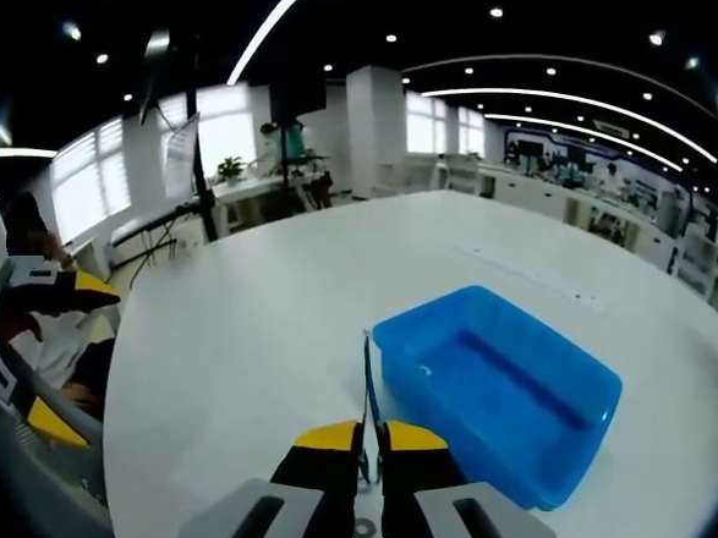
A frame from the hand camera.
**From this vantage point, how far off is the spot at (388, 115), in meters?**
About 3.649 meters.

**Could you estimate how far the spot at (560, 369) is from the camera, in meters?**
About 0.146 meters.

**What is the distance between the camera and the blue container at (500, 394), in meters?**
About 0.166 meters.

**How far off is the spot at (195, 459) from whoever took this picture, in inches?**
About 4.9 inches.

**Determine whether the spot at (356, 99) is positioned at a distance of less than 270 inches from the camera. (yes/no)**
Yes.

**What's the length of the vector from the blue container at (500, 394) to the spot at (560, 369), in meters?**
About 0.055 meters.

